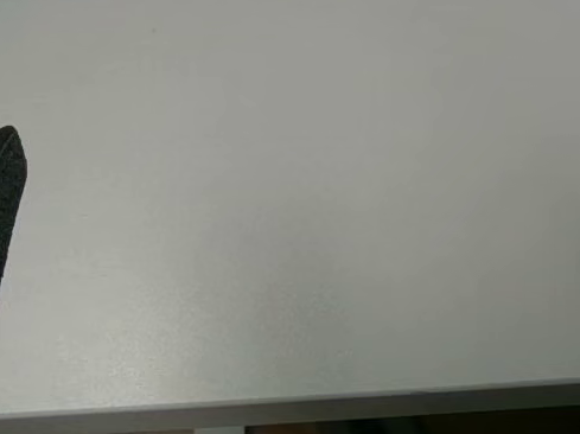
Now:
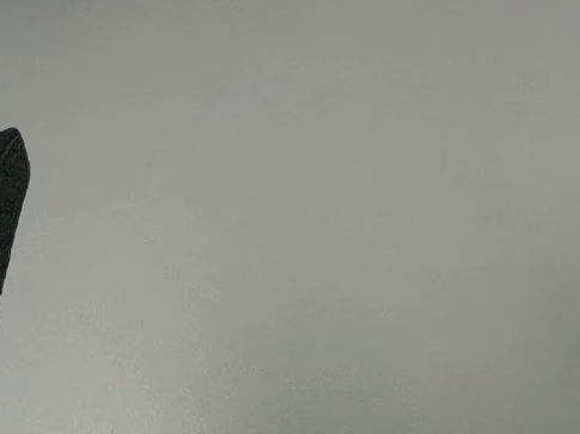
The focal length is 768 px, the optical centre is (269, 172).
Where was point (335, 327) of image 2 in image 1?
[358, 219]
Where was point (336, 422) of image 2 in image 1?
[359, 323]
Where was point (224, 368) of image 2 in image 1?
[240, 264]
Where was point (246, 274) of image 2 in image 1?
[261, 159]
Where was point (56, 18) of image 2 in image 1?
out of view
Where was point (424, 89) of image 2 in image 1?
out of view
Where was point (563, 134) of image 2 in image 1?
out of view
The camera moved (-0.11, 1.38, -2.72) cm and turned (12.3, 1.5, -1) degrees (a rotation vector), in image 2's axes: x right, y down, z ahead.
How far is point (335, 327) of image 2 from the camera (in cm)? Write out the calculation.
Match in image 1: (358, 219)
Lens distortion: small
Without the rotation = (358, 219) rotated by (-12.3, -1.5, 1) degrees = (338, 390)
Disparity in y = 390 - 327 = 63 px
Pixels from centre = 390 - 172 = 218 px
Depth = (focal length × move down - pixels from centre × move ahead) / disparity = (768 × 1.38 - 218 × (-2.72)) / 63 = (1059.84 - (-592.96)) / 63 = 1652.8 / 63 = 26.2 cm
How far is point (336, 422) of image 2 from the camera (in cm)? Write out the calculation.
Match in image 1: (359, 323)
Lens distortion: small
Without the rotation = (359, 323) rotated by (-12.3, -1.5, 1) degrees = (340, 506)
Disparity in y = 506 - 422 = 84 px
Pixels from centre = 506 - 172 = 334 px
Depth = (focal length × move down - pixels from centre × move ahead) / disparity = (768 × 1.38 - 334 × (-2.72)) / 84 = (1059.84 - (-908.48)) / 84 = 1968.32 / 84 = 23.4 cm
